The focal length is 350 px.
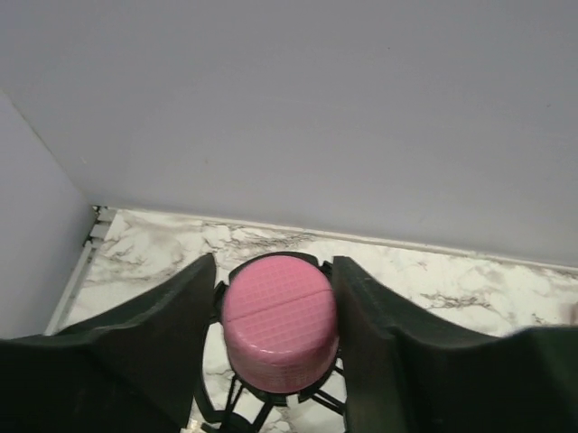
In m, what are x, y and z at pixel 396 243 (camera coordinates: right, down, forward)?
(0.165, 0.035, 0.557)

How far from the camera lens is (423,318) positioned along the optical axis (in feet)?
0.266

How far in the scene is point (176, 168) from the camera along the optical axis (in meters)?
0.479

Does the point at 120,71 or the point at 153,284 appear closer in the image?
the point at 120,71

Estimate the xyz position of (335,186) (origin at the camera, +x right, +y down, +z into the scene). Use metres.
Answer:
(0.059, -0.046, 0.473)

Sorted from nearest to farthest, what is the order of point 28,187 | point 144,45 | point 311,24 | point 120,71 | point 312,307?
point 312,307, point 311,24, point 144,45, point 120,71, point 28,187

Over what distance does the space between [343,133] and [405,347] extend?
1.161 feet

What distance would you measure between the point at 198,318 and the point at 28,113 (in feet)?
1.438

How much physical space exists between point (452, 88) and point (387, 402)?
1.084ft

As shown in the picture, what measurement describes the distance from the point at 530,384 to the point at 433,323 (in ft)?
0.144

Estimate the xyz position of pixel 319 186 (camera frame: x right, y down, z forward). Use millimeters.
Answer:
(37, -47, 477)

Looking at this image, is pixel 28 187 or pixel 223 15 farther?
pixel 28 187

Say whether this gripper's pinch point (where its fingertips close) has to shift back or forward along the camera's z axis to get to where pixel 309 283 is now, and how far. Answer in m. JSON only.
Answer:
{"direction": "back", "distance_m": 0.026}

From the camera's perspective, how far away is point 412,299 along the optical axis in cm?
50.9

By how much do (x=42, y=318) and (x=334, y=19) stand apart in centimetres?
51.3

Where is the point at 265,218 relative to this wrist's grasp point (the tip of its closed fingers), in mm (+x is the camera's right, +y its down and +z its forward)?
(-34, -22, 410)

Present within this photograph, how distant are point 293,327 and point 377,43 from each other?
0.274 m

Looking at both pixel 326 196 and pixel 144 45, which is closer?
pixel 144 45

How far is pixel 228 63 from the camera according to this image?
33.3cm

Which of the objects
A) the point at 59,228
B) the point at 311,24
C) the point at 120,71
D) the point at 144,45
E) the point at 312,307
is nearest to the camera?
the point at 312,307

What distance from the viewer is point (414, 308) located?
0.089m

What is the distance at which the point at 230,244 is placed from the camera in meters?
0.539

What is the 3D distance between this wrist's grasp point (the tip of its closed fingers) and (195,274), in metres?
0.040

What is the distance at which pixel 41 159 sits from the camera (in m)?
0.458

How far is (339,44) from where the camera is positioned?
0.305m

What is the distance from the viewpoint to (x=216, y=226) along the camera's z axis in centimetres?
55.4

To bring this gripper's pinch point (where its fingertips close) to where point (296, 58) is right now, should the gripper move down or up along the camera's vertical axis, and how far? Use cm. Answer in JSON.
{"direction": "up", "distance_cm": 16.7}
